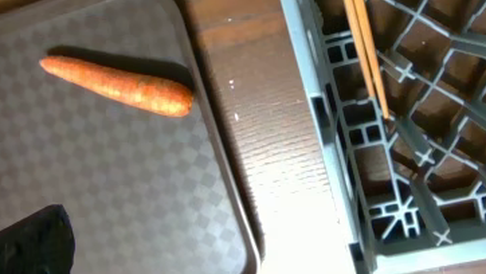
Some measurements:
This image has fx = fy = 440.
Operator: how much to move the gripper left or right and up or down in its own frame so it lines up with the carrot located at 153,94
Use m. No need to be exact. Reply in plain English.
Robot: To line the gripper up with the carrot located at 153,94 in its own frame, it should move 0.10 m to the left and 0.08 m down.
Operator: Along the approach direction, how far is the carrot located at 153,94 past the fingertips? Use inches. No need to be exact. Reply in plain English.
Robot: In the pointing direction, the distance still to close between the jaws and the carrot located at 153,94 is 9 in.
